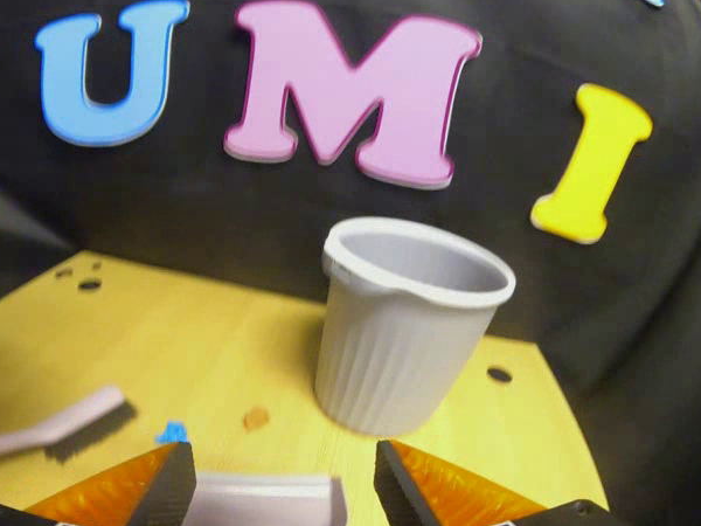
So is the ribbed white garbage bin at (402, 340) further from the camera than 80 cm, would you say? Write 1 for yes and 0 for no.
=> 0
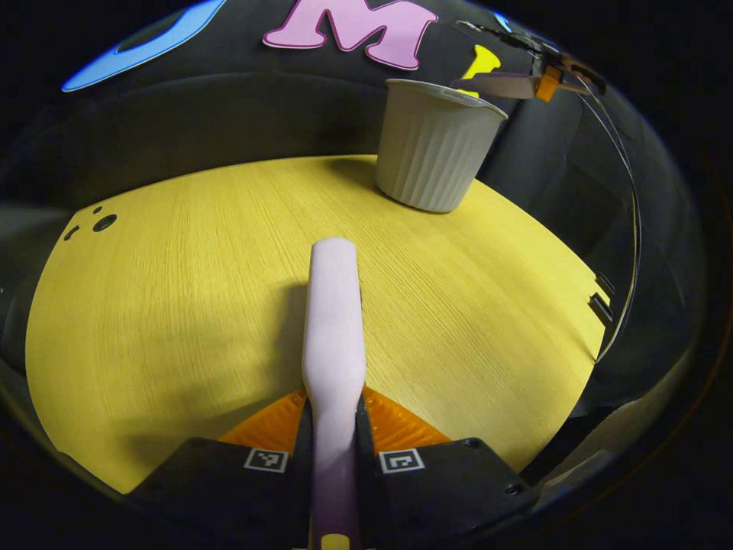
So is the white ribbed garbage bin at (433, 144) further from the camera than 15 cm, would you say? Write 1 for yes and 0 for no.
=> 1
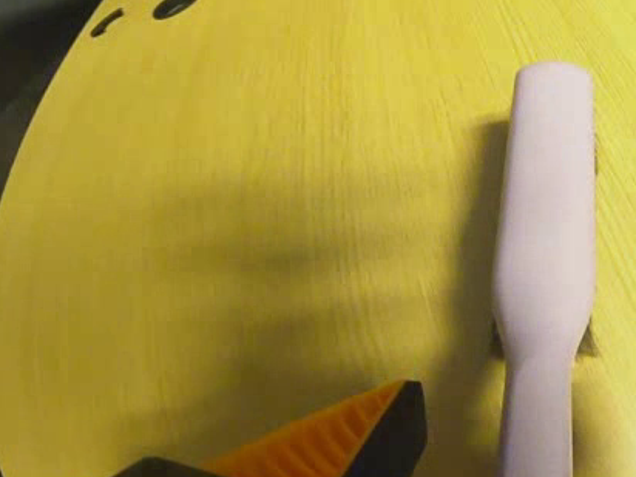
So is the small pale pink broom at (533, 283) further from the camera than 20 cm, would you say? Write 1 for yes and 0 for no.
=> 0
